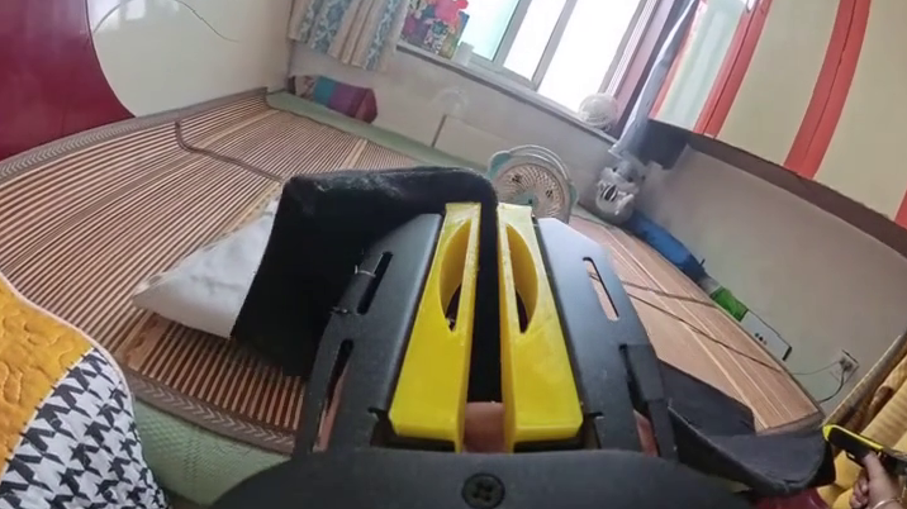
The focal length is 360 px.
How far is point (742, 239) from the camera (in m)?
1.760
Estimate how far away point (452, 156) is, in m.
2.180
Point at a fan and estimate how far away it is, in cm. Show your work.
Position in the image: (533, 177)
Edge pixels: (491, 160), (576, 198)
Size in the image = √((576 - 491)² + (198 - 160)²) = 93 px
Real size ≈ 32.0 cm
Depth = focal length × real size / size in the image = 360 × 32.0 / 93 = 123.9 cm
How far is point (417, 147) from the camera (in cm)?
200.2
